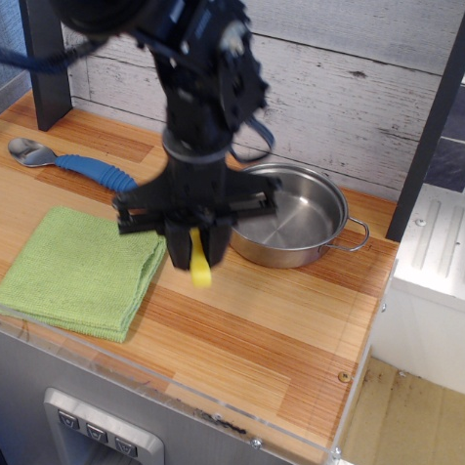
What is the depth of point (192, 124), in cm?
30.9
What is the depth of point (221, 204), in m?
0.37
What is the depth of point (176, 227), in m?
0.36
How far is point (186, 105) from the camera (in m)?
0.30
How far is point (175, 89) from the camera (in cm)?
30.0
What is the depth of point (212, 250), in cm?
38.9
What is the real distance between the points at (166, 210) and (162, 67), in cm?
9.5
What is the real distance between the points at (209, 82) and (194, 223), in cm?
10.4
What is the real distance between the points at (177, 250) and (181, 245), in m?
0.005
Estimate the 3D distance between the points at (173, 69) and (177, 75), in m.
0.009
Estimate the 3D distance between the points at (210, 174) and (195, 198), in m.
0.02
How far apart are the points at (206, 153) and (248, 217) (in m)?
0.08
